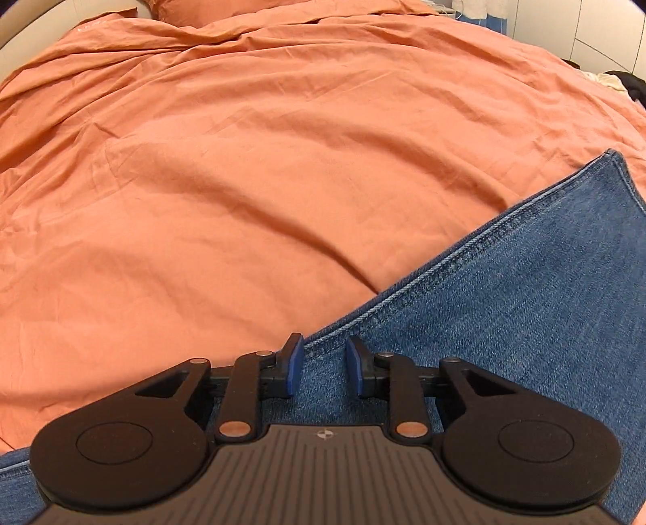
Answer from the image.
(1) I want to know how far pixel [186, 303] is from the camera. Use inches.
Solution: 5.8 in.
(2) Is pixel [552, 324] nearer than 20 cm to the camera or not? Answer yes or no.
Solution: Yes.
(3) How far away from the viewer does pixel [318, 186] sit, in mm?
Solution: 179 mm.
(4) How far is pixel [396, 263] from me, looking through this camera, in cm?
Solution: 15.0 cm.
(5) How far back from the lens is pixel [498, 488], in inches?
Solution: 1.4 in.
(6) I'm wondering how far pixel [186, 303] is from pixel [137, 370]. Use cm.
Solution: 4.7 cm.
